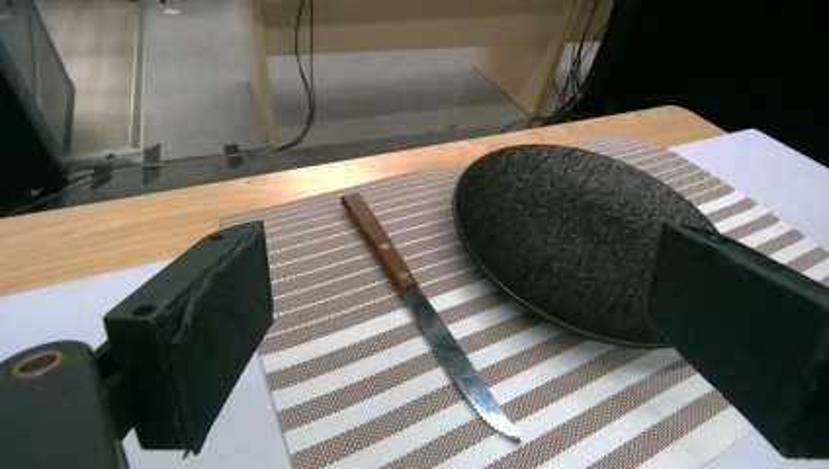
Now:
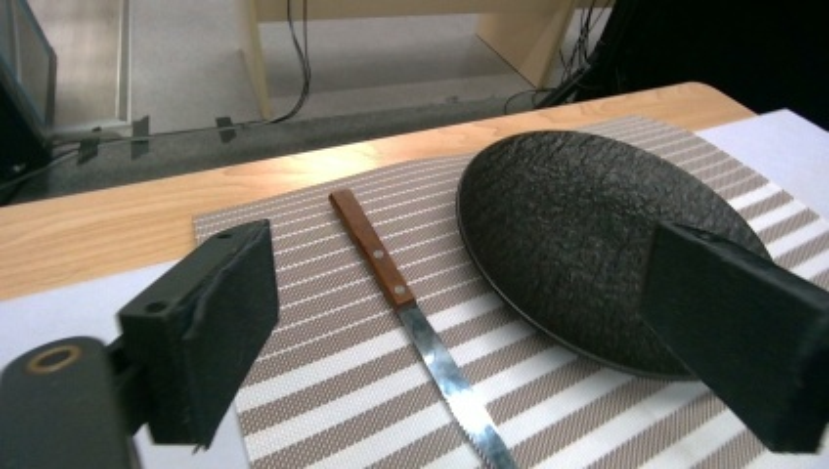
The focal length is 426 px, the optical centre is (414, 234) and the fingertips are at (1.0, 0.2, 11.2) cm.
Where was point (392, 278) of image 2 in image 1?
[398, 266]
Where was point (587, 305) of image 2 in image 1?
[568, 289]
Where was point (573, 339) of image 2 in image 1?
[557, 315]
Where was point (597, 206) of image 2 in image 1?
[578, 208]
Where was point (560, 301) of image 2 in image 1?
[544, 286]
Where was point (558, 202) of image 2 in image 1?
[543, 205]
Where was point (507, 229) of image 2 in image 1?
[497, 227]
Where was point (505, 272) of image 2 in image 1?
[495, 261]
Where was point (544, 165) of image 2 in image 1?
[531, 173]
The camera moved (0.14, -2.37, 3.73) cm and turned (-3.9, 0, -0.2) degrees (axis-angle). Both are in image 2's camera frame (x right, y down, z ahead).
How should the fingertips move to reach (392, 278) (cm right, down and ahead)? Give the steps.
Match in image 1: (398, 266)
Lens distortion: small
Without the rotation = (398, 266) rotated by (3.9, 0, 0.2) degrees = (398, 237)
Shift in y = 237 - 278 = -41 px
Pixels from centre = 237 - 234 = 3 px
Depth = (focal length × move down - pixels from centre × move ahead) / shift = (426 × (-2.37) - 3 × 3.73) / (-41) = (-1009.62 - 11.19) / (-41) = -1020.81 / (-41) = 24.9 cm
Right of the camera = (x - centre x) × depth / focal length = (392 - 414) × 24.9 / 426 = -1.3 cm
Down from the camera = (y - centre y) × depth / focal length = (278 - 234) × 24.9 / 426 = 2.6 cm
Offset = (right, down, depth) - fingertips = (-1.3, 2.6, 24.9) - (1.0, 0.2, 11.2) = (-2.3, 2.4, 13.7) cm
Between the fingers? no
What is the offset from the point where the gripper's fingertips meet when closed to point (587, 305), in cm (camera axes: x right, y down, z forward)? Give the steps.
Match in image 1: (568, 289)
Lens distortion: small
Without the rotation = (568, 289) rotated by (3.9, 0, 0.2) degrees = (567, 260)
Shift in y = 260 - 305 = -45 px
Pixels from centre = 260 - 234 = 26 px
Depth = (focal length × move down - pixels from centre × move ahead) / shift = (426 × (-2.37) - 26 × 3.73) / (-45) = (-1009.62 - 96.98) / (-45) = -1106.6 / (-45) = 24.6 cm
Right of the camera = (x - centre x) × depth / focal length = (587 - 414) × 24.6 / 426 = 10.0 cm
Down from the camera = (y - centre y) × depth / focal length = (305 - 234) × 24.6 / 426 = 4.1 cm
Offset = (right, down, depth) - fingertips = (10.0, 4.1, 24.6) - (1.0, 0.2, 11.2) = (9.0, 3.9, 13.4) cm
Between the fingers? no
